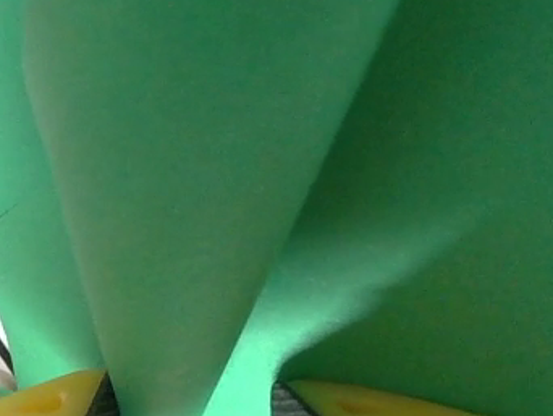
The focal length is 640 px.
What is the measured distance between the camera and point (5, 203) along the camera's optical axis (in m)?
0.09

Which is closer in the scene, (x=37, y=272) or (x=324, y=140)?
(x=324, y=140)

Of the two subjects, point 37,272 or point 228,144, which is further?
point 37,272

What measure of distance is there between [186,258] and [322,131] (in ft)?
0.08

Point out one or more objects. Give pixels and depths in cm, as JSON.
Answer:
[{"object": "paper", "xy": [243, 93], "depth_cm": 6.3}]

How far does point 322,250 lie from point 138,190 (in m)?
0.02

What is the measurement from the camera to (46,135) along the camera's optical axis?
7.5 centimetres

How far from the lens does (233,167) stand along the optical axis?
0.07m

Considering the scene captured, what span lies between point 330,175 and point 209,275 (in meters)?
0.02

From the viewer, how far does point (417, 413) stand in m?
0.08

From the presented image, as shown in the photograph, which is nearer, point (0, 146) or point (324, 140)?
point (324, 140)

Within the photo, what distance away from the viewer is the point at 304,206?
0.07m

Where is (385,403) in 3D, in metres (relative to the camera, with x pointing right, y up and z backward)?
(0.013, -0.023, -0.081)

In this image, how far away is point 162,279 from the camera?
77mm

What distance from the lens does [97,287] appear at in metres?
0.08

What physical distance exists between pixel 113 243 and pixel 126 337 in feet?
0.05

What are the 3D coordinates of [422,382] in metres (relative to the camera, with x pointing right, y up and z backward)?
(0.017, -0.021, -0.080)

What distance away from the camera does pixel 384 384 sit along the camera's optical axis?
0.271ft
